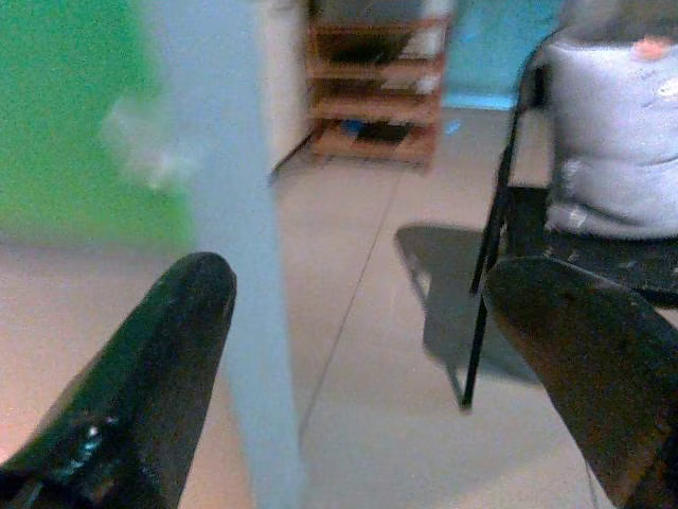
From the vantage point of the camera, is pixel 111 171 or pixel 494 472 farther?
pixel 494 472

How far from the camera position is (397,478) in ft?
2.644

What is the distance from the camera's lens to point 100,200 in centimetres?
30.9

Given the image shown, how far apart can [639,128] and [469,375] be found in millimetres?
575

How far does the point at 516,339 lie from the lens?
94mm

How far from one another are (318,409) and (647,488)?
0.916 m

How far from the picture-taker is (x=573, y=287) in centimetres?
7.8

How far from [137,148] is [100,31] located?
6.7 cm

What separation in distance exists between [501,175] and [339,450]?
0.656 metres

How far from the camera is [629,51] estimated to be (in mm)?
794

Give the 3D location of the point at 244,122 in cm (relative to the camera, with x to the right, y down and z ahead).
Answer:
(-8.5, -11.4, 38.4)

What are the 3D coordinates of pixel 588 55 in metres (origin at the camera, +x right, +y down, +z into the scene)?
(0.472, -0.367, 0.809)

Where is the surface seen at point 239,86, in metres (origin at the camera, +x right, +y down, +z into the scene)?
(-0.086, -0.141, 0.370)

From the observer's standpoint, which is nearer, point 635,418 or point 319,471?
point 635,418

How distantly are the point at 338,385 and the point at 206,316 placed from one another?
93.7cm

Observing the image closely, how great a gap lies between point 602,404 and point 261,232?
1.341 ft

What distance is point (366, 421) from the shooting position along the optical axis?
0.898 m

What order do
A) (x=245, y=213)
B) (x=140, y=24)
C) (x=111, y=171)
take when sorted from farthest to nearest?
(x=245, y=213)
(x=111, y=171)
(x=140, y=24)

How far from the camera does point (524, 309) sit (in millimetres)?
89

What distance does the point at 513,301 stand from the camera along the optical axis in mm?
93

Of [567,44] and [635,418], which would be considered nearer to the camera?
[635,418]

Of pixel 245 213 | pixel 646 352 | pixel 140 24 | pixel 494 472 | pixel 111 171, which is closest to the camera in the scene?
pixel 646 352

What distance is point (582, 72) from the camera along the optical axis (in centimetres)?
80.7
